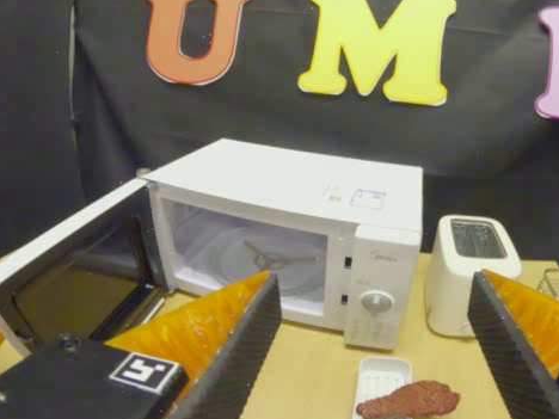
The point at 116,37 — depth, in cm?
Somewhere near 96.4 centimeters.
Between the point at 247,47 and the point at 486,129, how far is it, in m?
Best guess: 0.640 meters.
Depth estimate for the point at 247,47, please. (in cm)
The camera is 87.8 centimeters from the point at 247,47.
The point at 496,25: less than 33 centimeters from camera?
no
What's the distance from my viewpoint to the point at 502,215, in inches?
33.1 inches or so.
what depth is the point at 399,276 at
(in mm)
Somewhere near 459 millimeters.
